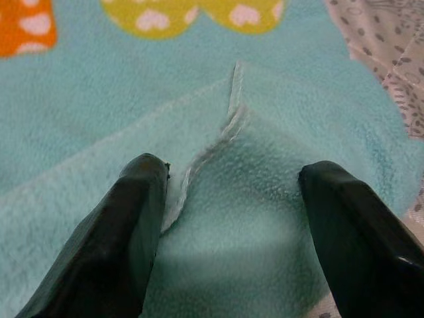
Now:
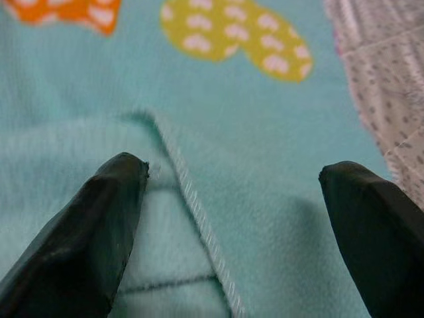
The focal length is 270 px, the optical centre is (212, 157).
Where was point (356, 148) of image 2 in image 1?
[354, 83]
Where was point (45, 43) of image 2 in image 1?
out of view
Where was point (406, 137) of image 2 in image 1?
[403, 51]
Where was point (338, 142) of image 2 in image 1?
[334, 84]
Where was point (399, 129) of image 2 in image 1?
[393, 44]
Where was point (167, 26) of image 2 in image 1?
[113, 11]
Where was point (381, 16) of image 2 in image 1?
out of view
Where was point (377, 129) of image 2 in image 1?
[371, 53]
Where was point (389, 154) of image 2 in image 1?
[388, 77]
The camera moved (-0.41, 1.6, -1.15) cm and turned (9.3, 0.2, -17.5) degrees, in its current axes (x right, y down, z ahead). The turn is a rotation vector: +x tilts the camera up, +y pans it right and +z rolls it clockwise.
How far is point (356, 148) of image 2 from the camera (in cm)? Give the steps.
Same point in image 1: (354, 83)
Lens distortion: small
Without the rotation = (354, 83) rotated by (-9.3, -0.2, 17.5) degrees = (359, 172)
Disparity in y = 172 - 148 = 24 px
Pixels from centre = 172 - 157 = 15 px
Depth = (focal length × move down - pixels from centre × move ahead) / disparity = (270 × 1.6 - 15 × (-1.15)) / 24 = (432 - (-17.25)) / 24 = 449.25 / 24 = 18.7 cm
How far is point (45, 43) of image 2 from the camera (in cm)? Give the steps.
Same point in image 1: out of view, so can't triangulate
Depth ≈ 15.3 cm
